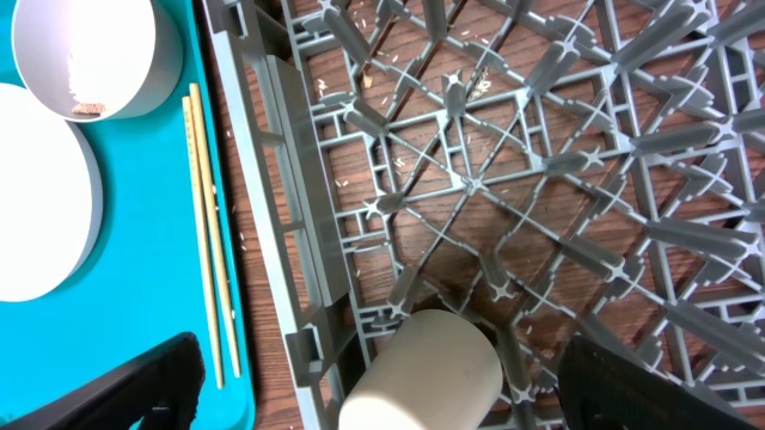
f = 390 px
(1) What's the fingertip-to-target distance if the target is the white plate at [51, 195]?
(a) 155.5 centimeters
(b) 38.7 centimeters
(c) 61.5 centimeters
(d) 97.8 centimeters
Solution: b
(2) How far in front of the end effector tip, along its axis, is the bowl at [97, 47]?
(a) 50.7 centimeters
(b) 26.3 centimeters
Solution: b
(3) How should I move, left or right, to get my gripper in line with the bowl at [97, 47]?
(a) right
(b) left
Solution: b
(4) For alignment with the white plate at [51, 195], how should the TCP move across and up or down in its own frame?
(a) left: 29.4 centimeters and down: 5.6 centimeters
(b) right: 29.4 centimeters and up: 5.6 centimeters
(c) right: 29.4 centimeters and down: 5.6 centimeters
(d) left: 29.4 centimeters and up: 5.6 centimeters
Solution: a
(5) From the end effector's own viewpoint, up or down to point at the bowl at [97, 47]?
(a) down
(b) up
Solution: b
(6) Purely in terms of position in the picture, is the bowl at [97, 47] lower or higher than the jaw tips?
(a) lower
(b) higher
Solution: b
